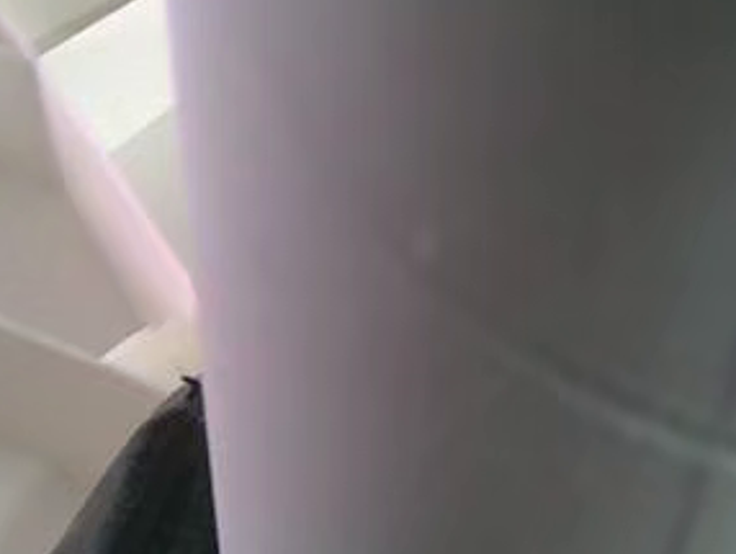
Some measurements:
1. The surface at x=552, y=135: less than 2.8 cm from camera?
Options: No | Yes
No
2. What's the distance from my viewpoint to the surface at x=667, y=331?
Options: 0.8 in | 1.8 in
1.8 in
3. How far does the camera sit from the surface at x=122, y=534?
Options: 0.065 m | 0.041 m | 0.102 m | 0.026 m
0.065 m
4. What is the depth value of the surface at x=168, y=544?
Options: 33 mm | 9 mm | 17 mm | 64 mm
64 mm
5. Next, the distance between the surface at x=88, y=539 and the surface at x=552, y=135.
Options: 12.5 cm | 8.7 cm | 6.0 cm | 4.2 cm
4.2 cm
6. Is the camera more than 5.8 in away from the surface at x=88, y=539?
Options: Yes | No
No
